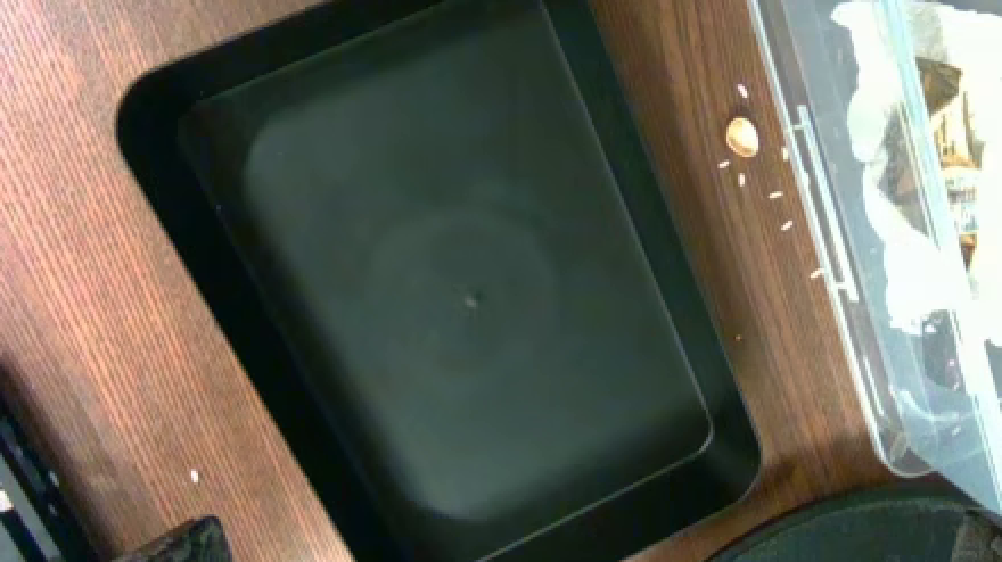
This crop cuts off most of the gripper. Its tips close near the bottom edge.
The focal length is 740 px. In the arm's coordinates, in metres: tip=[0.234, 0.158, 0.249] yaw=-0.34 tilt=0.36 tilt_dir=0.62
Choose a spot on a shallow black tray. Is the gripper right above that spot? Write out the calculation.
Shallow black tray: at (385, 155)
Going straight down, the gripper lands at: (477, 278)
Error right in the picture ≈ -0.039 m
Error up in the picture ≈ 0.056 m
Picture right, in the arm's axes = (cos(yaw), sin(yaw)) = (cos(-0.34), sin(-0.34)) = (0.943, -0.333)
Picture up, in the arm's axes = (-sin(yaw), cos(yaw)) = (0.333, 0.943)
Move = error right · picture right + error up · picture up = -0.039 · (0.943, -0.333) + 0.056 · (0.333, 0.943) = (-0.018, 0.066) m
Goal = tip + move = (0.234, 0.158) + (-0.018, 0.066) = (0.216, 0.224) m
Distance to move = √((-0.018)² + 0.066²) = 0.068 m
Lined up (within 0.02 m)? 0.068 ≥ 0.02, so no
